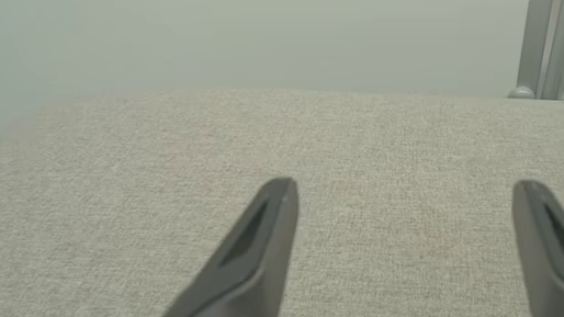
In this image, the depth of pixel (368,170) is roughly 341 mm.
Pixel (398,292) and pixel (474,22) are 559 mm apart.
Pixel (368,170) lies at a distance from pixel (294,31) of about 467 mm.
The distance from the camera to pixel (294,31) is 768 mm.
From the viewpoint, pixel (474,22) is farther than pixel (395,137) by approximately 331 mm.
Judging by eye, pixel (188,126) is 426 mm from the camera.
